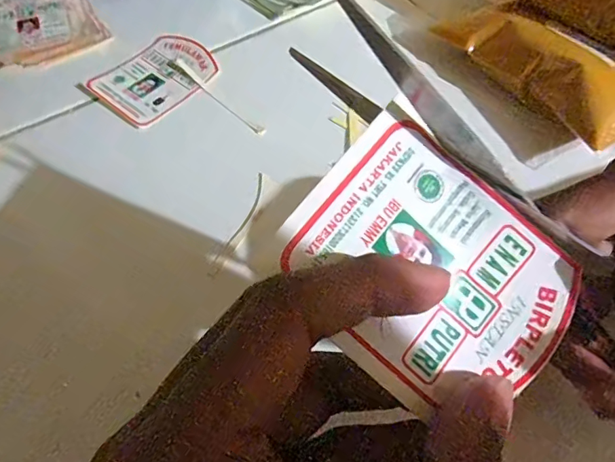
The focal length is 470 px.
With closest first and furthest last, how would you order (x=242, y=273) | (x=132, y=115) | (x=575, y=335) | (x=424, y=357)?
(x=424, y=357)
(x=575, y=335)
(x=242, y=273)
(x=132, y=115)

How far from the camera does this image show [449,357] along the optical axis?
0.122 m

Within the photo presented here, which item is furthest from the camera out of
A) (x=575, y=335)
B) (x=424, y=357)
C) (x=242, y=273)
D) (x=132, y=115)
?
(x=132, y=115)

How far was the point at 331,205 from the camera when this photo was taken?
0.120m

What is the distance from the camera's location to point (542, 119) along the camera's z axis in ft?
0.858

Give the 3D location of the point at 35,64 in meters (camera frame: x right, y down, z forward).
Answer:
(-0.171, -0.105, 0.295)

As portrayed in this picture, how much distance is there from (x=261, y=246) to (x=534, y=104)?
0.174 metres

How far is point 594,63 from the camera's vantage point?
10.00 inches

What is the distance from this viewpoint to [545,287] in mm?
127

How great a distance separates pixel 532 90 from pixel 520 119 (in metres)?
0.016

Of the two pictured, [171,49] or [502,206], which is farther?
[171,49]

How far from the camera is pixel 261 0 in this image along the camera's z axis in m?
0.330

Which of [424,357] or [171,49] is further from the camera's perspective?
[171,49]

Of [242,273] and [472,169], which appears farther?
[242,273]

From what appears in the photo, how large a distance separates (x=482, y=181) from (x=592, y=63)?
0.184 meters

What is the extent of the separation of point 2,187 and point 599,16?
0.335m

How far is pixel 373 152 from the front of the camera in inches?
4.87

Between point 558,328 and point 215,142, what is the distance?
0.256m

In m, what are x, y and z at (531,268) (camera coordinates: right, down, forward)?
(0.061, 0.010, 0.127)

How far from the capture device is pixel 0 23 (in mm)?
303

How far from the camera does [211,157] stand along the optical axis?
32.6 centimetres

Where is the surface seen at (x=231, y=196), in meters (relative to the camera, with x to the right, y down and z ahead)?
(-0.053, -0.024, 0.326)

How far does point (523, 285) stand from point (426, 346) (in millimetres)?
32
